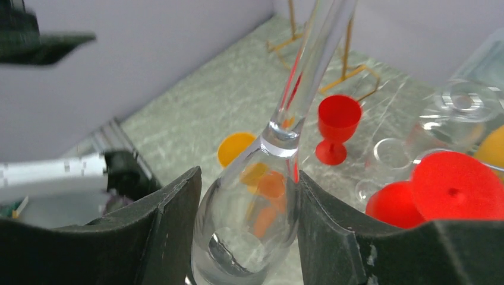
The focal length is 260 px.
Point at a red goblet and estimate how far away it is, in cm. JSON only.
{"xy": [340, 111], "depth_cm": 53.7}
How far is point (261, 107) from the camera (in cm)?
75.1
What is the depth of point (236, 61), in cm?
87.8
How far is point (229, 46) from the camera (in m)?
0.96
